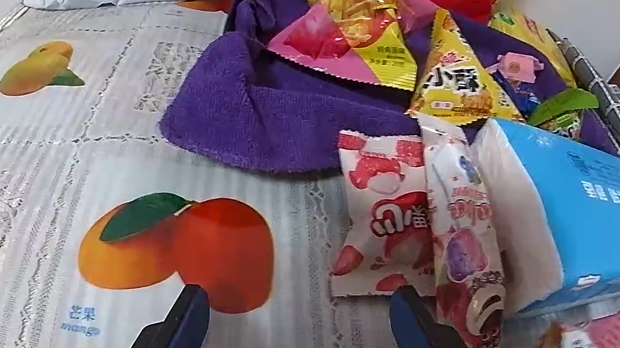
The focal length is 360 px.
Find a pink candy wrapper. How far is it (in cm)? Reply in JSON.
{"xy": [387, 252], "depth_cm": 13.9}
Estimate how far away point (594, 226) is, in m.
0.114
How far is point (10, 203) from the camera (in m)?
0.129
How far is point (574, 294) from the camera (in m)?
0.115
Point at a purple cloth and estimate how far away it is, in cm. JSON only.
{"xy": [249, 108], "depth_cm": 14.1}
